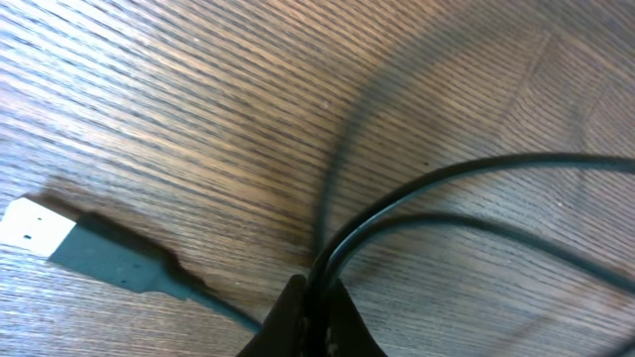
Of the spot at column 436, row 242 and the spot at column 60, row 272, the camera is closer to the spot at column 60, row 272.
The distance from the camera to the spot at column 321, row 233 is 0.110 m.
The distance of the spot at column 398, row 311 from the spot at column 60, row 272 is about 0.115 m.
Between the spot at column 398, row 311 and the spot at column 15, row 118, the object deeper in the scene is the spot at column 398, row 311.
